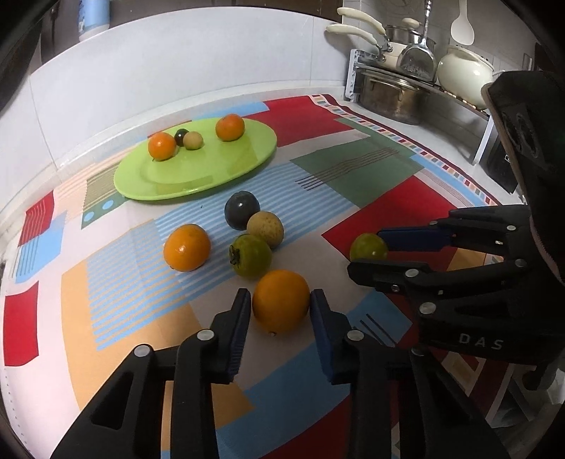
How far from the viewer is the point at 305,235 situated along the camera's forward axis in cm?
17.3

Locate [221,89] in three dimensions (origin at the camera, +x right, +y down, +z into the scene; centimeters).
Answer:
(-11.5, -29.4, 34.0)

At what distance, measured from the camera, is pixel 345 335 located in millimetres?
76

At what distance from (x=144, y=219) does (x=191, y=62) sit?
0.305 m

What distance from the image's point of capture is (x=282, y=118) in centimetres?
35.8

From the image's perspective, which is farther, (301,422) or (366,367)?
(301,422)

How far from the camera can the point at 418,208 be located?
20.2cm

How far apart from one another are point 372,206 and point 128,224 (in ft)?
0.801

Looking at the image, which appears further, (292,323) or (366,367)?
(292,323)

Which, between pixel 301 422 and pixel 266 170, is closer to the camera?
pixel 301 422

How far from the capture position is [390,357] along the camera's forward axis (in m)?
0.065

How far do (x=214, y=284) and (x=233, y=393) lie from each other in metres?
0.074

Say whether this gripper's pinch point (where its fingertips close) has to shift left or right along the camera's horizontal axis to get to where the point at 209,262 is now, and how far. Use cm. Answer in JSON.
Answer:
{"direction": "left", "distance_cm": 5.2}

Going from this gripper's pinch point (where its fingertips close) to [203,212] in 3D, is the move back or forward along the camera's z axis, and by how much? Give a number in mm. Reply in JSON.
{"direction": "forward", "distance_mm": 59}

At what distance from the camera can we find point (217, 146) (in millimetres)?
270

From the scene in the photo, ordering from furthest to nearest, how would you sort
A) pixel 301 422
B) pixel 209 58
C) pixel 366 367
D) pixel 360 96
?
pixel 360 96
pixel 209 58
pixel 301 422
pixel 366 367

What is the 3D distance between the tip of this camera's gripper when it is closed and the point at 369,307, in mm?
61

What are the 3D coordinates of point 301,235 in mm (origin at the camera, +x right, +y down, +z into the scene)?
(17, -3, 173)

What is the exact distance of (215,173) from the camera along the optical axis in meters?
0.220

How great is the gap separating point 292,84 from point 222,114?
19.8cm

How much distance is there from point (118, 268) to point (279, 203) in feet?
0.516

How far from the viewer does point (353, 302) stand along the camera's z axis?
135 mm

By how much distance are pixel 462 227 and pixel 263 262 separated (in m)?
0.136

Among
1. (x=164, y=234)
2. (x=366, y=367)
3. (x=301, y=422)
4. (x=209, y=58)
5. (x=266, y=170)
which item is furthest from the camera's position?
(x=209, y=58)

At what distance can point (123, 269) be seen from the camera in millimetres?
145

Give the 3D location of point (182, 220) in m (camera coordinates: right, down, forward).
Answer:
(-0.089, -0.018, 0.183)

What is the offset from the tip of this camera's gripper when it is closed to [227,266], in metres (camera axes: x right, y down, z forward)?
(-0.037, -0.016, 0.022)
